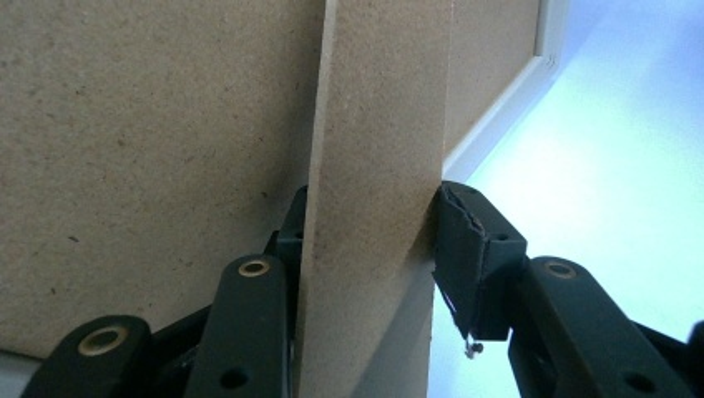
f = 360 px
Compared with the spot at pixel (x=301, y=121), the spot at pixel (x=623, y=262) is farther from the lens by 5 cm.
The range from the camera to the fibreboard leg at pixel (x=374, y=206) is 8 cm.
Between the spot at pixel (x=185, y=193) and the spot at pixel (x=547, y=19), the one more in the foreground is the spot at pixel (x=185, y=193).
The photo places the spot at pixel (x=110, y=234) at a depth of 10 cm.
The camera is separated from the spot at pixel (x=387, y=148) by 8 cm.
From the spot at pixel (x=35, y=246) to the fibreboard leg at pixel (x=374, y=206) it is 9 cm.
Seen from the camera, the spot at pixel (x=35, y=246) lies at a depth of 9 cm.
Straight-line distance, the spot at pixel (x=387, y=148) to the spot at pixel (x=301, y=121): 4 cm.
